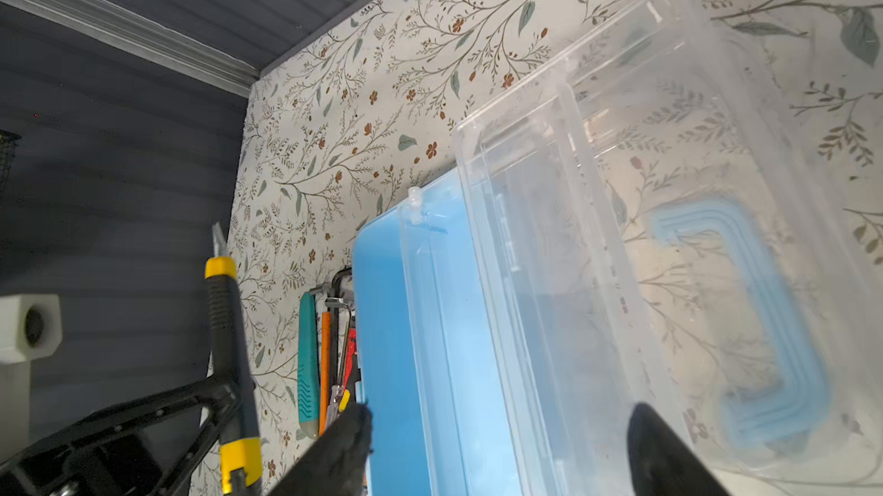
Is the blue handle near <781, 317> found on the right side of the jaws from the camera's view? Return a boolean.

True

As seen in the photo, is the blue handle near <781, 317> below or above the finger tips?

Above

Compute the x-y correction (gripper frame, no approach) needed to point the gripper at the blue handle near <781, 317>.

Right 161 mm and down 62 mm

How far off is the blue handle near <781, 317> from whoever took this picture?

216 mm

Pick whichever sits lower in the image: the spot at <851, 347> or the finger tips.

The finger tips

